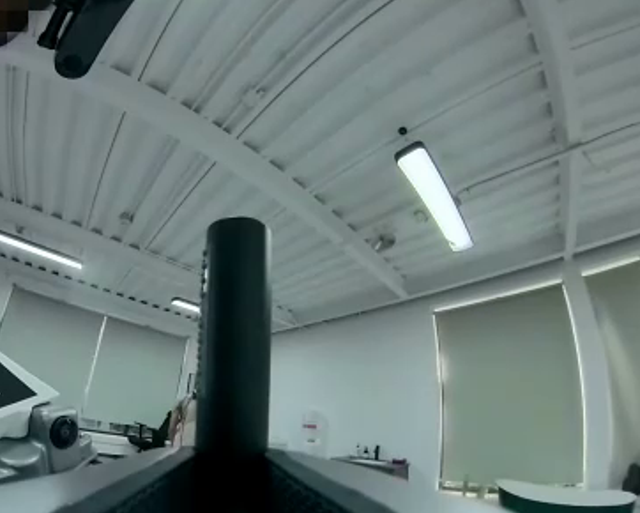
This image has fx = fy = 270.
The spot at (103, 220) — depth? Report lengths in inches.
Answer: 88.6 inches.
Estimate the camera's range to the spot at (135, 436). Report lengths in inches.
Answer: 123.8 inches.
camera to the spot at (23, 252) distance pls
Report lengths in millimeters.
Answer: 2394 millimeters.
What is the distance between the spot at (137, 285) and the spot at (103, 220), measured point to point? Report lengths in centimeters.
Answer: 174.7 centimeters.
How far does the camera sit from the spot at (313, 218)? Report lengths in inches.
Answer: 91.6 inches.
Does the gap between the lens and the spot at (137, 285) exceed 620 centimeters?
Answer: No.
